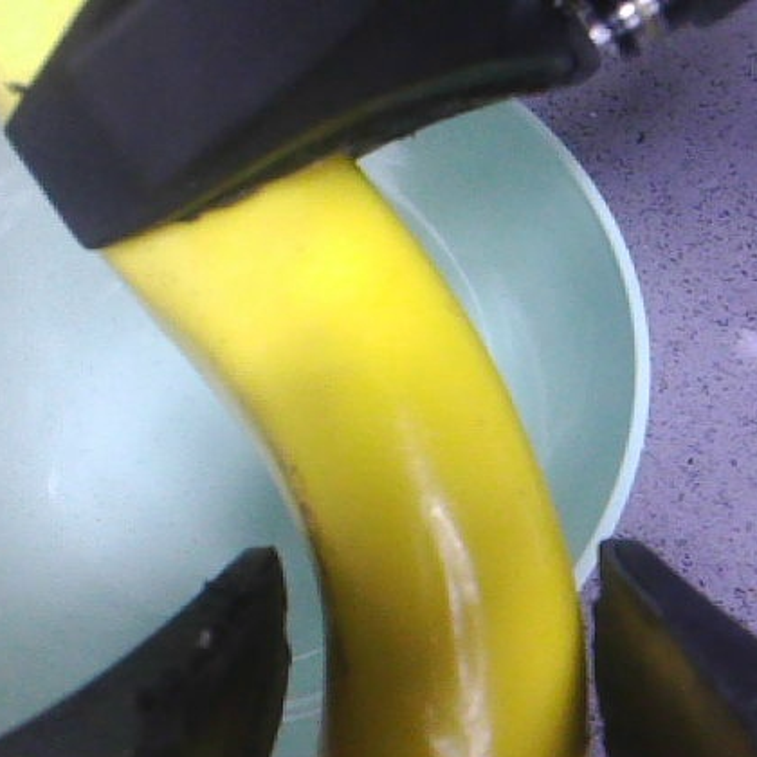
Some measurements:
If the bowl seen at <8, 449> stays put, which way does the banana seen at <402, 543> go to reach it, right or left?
left
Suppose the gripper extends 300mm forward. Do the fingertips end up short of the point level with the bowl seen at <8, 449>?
no
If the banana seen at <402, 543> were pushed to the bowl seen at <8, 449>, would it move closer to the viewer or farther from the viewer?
farther
